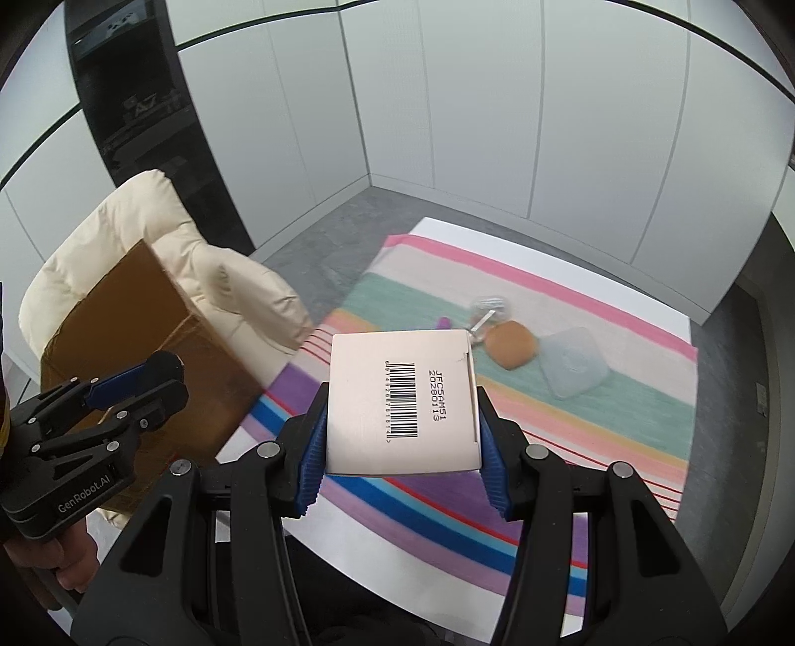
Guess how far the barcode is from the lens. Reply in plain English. The estimated depth of the barcode from the camera is 9.9 cm.
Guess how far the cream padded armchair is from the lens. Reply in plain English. The estimated depth of the cream padded armchair from the camera is 44.4 cm.
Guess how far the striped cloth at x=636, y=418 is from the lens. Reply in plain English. The estimated depth of the striped cloth at x=636, y=418 from the camera is 27.8 cm.
